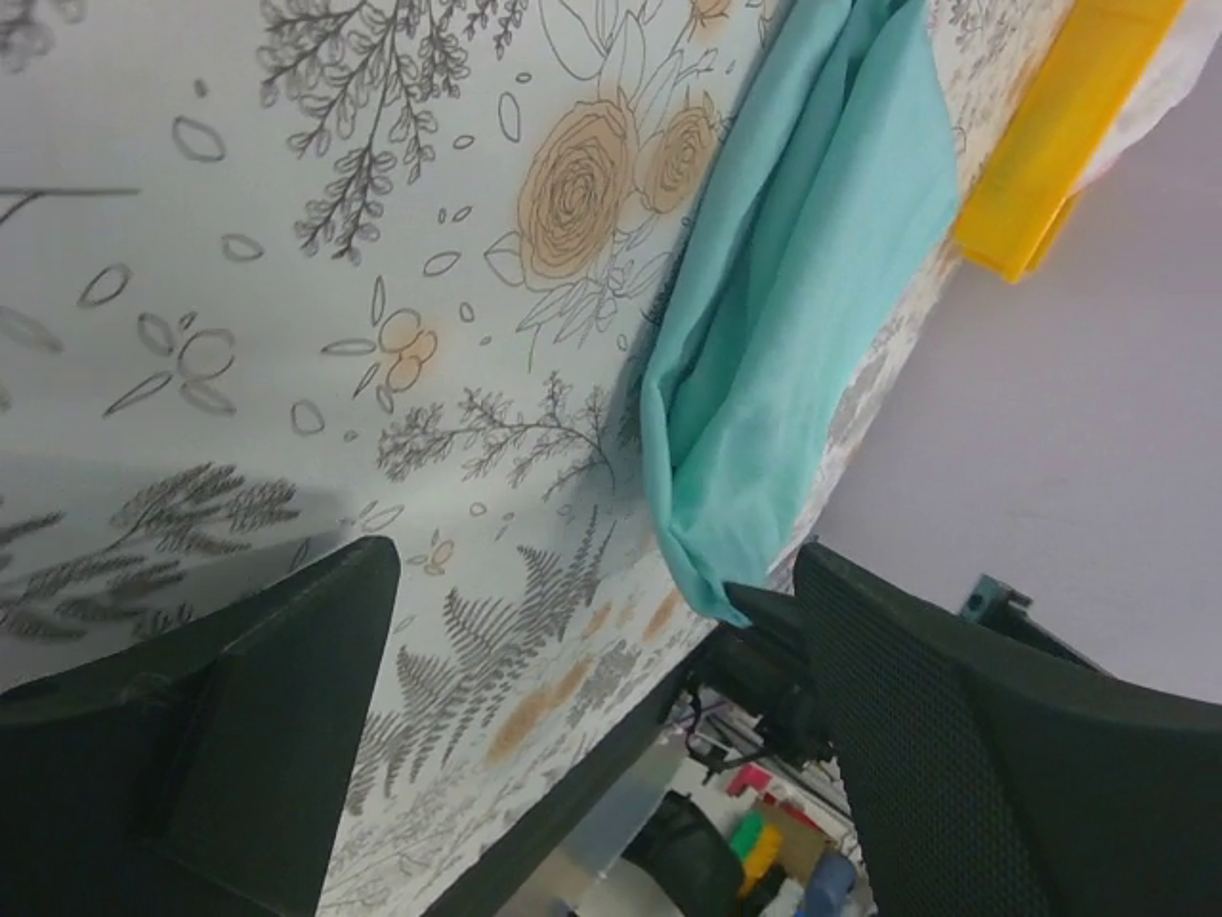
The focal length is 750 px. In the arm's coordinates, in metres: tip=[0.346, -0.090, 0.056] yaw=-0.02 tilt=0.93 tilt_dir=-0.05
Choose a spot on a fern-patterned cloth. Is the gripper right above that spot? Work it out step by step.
Fern-patterned cloth: at (337, 253)
Where the gripper would land: (436, 456)
Error right in the image ~ -0.009 m
Error up in the image ~ 0.059 m
Image right, in the arm's axes = (cos(yaw), sin(yaw)) = (cos(-0.02), sin(-0.02)) = (1.000, -0.020)
Image up, in the arm's axes = (-sin(yaw), cos(yaw)) = (0.020, 1.000)
Move = error right * image right + error up * image up = -0.009 * (1.000, -0.020) + 0.059 * (0.020, 1.000) = (-0.008, 0.059) m
Target = tip + move = (0.346, -0.090) + (-0.008, 0.059) = (0.338, -0.031) m
Distance to move = sqrt((-0.008)**2 + 0.059**2) = 0.060 m
Lined up (within 0.02 m)? 0.060 >= 0.02, so no
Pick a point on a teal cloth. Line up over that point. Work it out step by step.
Teal cloth: at (829, 201)
Where the gripper would land: (436, 456)
Error right in the image ~ 0.123 m
Error up in the image ~ 0.012 m
Image right, in the arm's axes = (cos(yaw), sin(yaw)) = (cos(-0.02), sin(-0.02)) = (1.000, -0.020)
Image up, in the arm's axes = (-sin(yaw), cos(yaw)) = (0.020, 1.000)
Move = error right * image right + error up * image up = 0.123 * (1.000, -0.020) + 0.012 * (0.020, 1.000) = (0.123, 0.010) m
Target = tip + move = (0.346, -0.090) + (0.123, 0.010) = (0.469, -0.080) m
Distance to move = sqrt(0.123**2 + 0.010**2) = 0.123 m
Lined up already (within 0.02 m)? 0.123 >= 0.02, so no
